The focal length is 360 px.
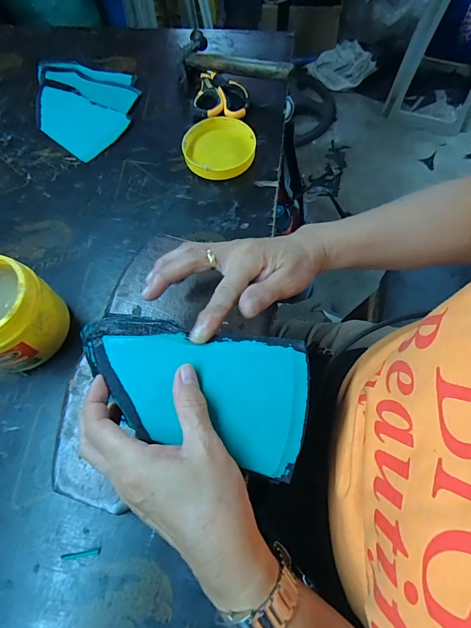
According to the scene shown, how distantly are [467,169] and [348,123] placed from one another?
19.42 inches

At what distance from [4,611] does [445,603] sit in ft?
1.057

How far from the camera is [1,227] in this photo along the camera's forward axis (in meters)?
0.454

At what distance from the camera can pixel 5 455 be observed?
33.6 centimetres

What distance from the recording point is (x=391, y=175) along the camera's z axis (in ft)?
4.549

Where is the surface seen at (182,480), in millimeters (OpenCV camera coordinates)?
(-31, 98, 212)

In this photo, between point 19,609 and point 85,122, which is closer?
point 19,609

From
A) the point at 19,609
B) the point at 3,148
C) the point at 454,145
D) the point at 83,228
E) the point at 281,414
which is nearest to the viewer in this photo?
the point at 281,414

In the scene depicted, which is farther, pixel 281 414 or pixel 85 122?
pixel 85 122

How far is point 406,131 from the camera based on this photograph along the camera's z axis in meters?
1.408

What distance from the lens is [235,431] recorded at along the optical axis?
249 millimetres

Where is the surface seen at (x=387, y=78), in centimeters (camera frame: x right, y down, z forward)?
(64.1, -99.0, 150.7)

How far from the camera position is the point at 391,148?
1.393 metres

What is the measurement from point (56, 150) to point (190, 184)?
0.205m

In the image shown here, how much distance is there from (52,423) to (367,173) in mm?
1417

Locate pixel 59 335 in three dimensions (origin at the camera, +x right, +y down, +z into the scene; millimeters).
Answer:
(-178, 22, 363)

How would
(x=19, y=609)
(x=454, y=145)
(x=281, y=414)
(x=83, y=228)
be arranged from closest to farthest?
1. (x=281, y=414)
2. (x=19, y=609)
3. (x=83, y=228)
4. (x=454, y=145)

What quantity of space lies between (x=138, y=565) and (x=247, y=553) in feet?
0.473

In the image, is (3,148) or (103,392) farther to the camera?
(3,148)

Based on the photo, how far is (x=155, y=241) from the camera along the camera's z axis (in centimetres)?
41.3

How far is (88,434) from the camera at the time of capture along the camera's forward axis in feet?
0.778

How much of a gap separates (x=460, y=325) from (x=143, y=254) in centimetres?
31.6

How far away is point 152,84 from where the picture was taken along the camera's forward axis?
1.792 ft
